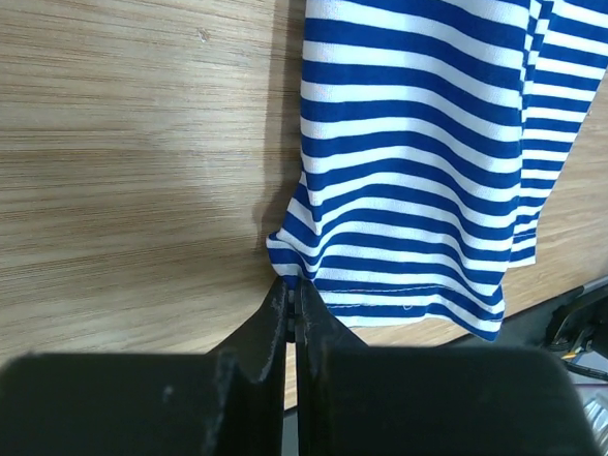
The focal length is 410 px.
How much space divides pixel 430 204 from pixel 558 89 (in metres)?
0.08

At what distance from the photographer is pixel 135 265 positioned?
0.379 feet

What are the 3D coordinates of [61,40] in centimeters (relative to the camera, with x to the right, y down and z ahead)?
(-5.0, -3.9, 8.4)

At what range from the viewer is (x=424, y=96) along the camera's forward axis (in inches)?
4.85

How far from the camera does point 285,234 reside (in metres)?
0.13

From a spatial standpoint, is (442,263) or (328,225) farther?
(442,263)

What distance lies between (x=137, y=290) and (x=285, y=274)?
4.8 centimetres

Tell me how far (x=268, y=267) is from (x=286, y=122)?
5.1 centimetres

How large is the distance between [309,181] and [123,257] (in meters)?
0.06

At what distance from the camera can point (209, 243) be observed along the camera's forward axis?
126 millimetres

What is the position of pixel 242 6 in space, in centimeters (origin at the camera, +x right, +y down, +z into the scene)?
(-1.5, -5.4, 10.0)

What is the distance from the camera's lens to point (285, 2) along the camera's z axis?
0.345 ft

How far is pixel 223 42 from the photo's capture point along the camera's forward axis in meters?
0.10

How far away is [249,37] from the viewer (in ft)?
0.34

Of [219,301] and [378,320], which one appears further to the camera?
[378,320]

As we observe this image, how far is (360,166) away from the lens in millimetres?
126

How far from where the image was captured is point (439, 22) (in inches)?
4.40

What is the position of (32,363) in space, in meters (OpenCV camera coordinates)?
(-0.023, 0.011, 0.033)

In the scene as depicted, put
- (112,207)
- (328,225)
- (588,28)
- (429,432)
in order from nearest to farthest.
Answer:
(429,432)
(112,207)
(328,225)
(588,28)

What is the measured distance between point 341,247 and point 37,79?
10.0 centimetres

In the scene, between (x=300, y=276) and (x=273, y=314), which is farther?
(x=300, y=276)

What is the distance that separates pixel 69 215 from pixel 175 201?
1.04 inches

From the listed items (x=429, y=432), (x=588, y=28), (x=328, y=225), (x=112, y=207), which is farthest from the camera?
(x=588, y=28)
